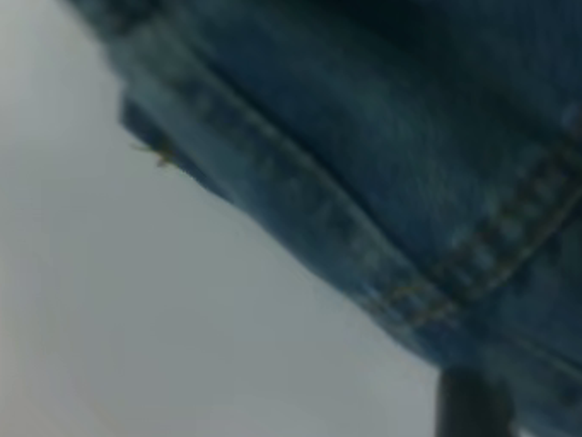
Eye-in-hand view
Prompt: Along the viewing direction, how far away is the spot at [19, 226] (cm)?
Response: About 25.6cm.

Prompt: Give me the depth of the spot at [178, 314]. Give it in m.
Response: About 0.246m.

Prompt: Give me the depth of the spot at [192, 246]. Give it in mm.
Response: About 241mm.

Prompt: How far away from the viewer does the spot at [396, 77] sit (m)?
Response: About 0.225m.

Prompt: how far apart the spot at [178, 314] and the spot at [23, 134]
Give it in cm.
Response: About 5.7cm.

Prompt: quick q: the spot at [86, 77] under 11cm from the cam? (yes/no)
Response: No.

